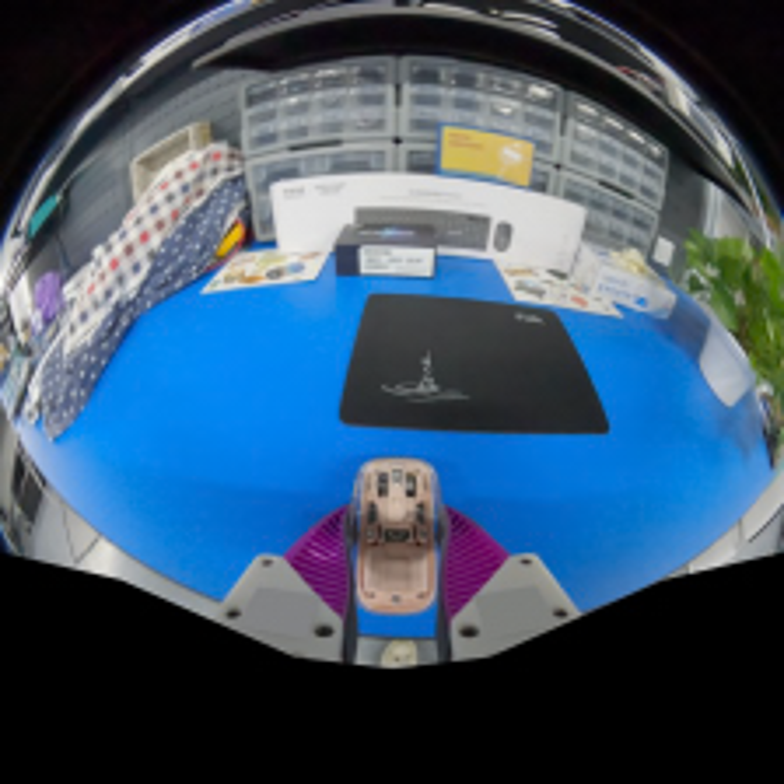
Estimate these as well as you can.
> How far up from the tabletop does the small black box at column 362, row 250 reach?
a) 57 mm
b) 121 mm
a
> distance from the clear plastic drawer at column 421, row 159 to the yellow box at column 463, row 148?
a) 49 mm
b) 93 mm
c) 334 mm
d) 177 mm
b
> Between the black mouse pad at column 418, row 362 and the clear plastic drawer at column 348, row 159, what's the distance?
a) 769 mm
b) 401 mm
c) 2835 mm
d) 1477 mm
b
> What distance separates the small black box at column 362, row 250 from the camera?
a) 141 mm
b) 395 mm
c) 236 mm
b
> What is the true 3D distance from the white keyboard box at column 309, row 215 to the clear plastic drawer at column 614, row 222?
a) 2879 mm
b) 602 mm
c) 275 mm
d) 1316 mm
b
